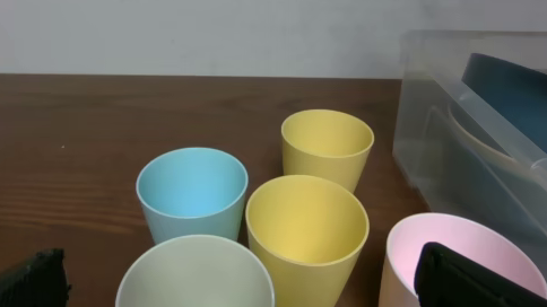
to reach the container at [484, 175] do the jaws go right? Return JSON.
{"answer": true}

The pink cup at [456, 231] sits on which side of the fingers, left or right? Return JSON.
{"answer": "right"}

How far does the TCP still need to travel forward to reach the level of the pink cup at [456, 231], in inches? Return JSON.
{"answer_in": 4.1}

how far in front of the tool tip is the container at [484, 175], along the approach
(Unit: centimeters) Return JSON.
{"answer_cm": 14.0}

